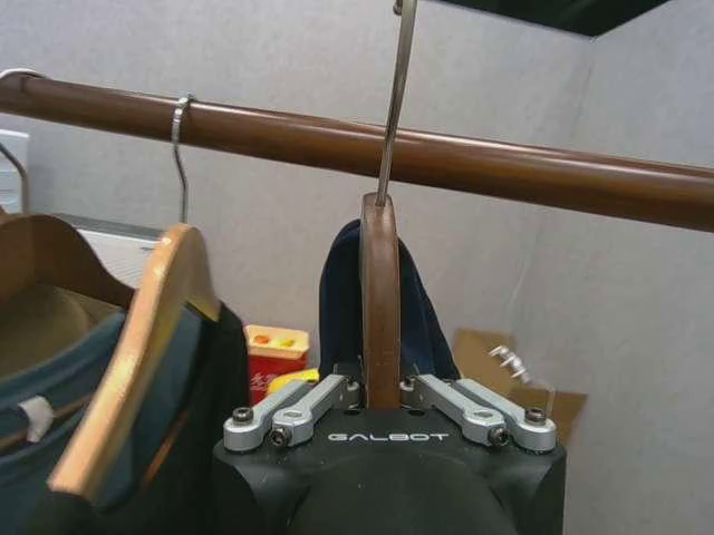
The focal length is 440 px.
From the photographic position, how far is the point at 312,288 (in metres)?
2.093

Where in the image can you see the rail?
(558,173)

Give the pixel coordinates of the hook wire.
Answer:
(393, 100)

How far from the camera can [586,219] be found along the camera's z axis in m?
1.837
